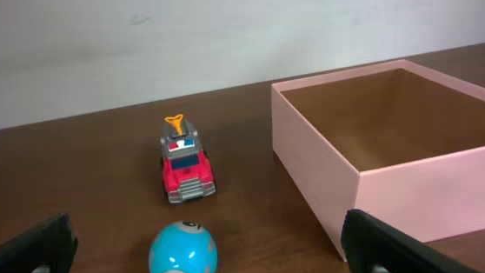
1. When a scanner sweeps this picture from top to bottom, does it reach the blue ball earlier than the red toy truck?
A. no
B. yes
A
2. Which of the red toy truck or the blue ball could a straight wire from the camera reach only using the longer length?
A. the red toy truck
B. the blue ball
A
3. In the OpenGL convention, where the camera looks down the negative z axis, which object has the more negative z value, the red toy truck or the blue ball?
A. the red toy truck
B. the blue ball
A
